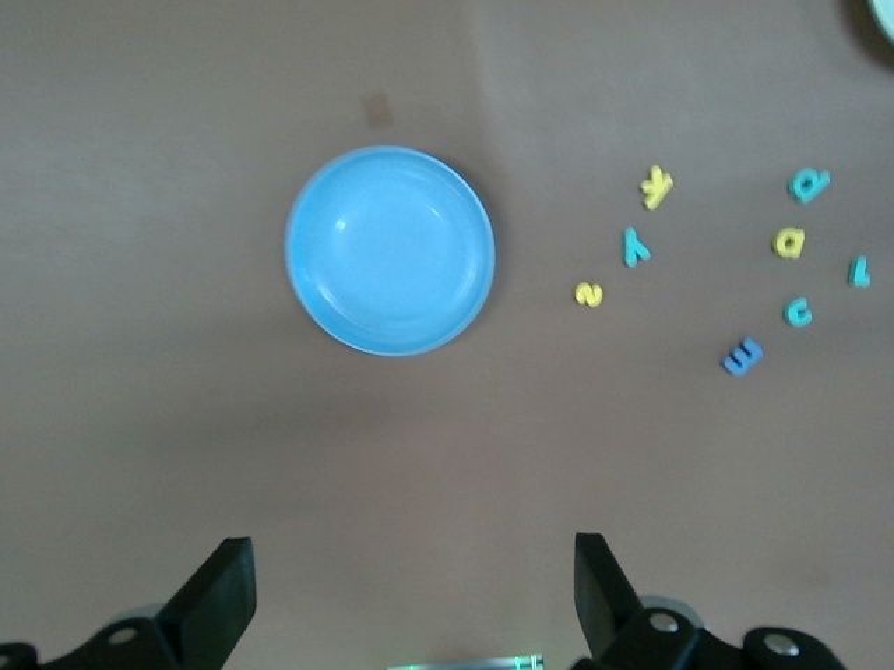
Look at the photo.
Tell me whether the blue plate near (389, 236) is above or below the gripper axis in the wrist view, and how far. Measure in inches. up 5 in
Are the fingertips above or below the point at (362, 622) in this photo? above
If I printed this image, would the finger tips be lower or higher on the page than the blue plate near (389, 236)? lower
